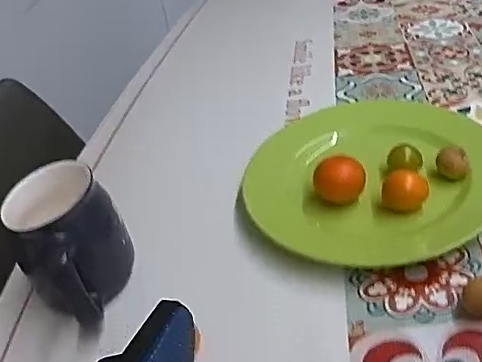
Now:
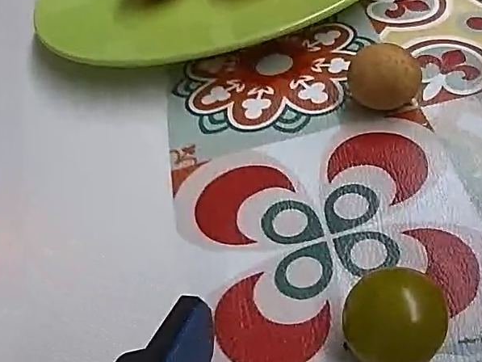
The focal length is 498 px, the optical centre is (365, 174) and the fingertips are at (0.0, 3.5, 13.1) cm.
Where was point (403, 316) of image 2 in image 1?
out of view
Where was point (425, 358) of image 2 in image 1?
out of view
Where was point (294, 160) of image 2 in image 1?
[423, 340]
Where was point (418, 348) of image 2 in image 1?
out of view
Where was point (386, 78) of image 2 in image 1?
out of view
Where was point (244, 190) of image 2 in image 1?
[392, 354]
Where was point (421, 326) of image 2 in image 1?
out of view
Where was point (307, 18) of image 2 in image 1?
[441, 250]
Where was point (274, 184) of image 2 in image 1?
[411, 353]
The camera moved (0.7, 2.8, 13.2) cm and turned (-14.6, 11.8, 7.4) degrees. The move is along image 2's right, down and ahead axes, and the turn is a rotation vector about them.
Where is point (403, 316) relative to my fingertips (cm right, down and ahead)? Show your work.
Same point in image 1: out of view, so can't triangulate
Estimated depth ≈ 11.7 cm
Right of the camera = (x - centre x) * depth / focal length = (403 - 365) * 11.7 / 498 = 0.9 cm
Down from the camera = (y - centre y) * depth / focal length = (316 - 174) * 11.7 / 498 = 3.3 cm
From the fingertips = (right, down, depth) - fingertips = (0.9, 3.3, 11.7) - (0.0, 3.5, 13.1) = (0.9, -0.2, -1.4) cm
If I closed now, would that point be between the fingertips? yes
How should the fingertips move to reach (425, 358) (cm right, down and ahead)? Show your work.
Same point in image 1: out of view, so can't triangulate
Estimated depth ≈ 11.8 cm
Right of the camera ≈ 1.5 cm
Down from the camera ≈ 4.6 cm
From the fingertips = (right, down, depth) - fingertips = (1.5, 4.6, 11.8) - (0.0, 3.5, 13.1) = (1.5, 1.1, -1.3) cm
If I closed now, would that point be between the fingertips? yes
